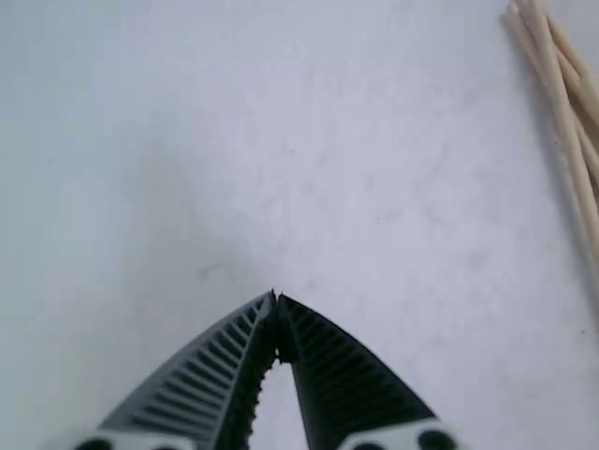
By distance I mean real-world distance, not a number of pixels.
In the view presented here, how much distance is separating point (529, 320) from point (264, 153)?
13.4cm

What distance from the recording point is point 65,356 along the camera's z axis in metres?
0.20

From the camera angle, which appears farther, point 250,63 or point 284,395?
point 250,63

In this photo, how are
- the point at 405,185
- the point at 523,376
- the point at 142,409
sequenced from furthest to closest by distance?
the point at 405,185 > the point at 523,376 > the point at 142,409

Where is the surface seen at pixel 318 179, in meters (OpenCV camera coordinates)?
(0.009, -0.021, 0.197)

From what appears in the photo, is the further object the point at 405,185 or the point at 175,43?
the point at 175,43

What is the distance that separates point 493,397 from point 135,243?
0.17 meters

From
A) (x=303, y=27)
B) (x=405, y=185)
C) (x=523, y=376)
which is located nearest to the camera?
(x=523, y=376)

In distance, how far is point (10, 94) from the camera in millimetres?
255

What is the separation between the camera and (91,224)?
218mm

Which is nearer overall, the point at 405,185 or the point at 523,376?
the point at 523,376

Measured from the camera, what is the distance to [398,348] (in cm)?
17.0

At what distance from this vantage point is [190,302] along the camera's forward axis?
7.66 inches

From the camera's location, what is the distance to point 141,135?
0.23m

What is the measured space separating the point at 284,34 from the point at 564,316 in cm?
18.3

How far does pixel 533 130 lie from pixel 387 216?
0.07m

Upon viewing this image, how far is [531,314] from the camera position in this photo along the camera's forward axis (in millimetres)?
163

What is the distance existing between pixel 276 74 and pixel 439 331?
0.476 ft

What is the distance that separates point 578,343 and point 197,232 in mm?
164

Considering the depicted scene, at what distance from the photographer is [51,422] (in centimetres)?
19.4

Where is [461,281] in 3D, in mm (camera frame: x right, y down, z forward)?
(65, 23, 171)

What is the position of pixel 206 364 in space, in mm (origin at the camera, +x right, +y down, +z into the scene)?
(-21, 32, 96)

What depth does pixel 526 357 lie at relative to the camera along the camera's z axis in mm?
159
